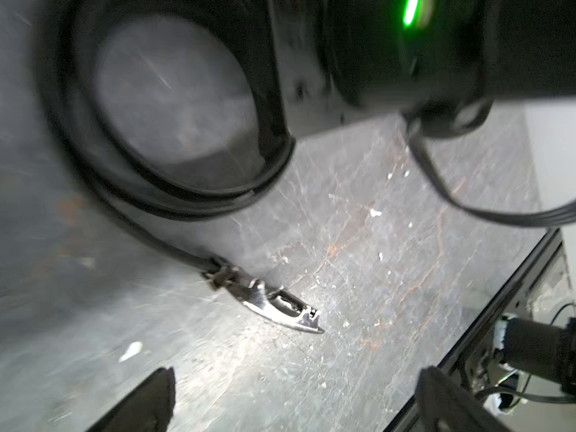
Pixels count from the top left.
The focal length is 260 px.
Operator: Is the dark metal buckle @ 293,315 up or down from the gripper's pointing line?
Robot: Down.
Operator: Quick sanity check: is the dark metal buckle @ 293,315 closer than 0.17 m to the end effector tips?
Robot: Yes.
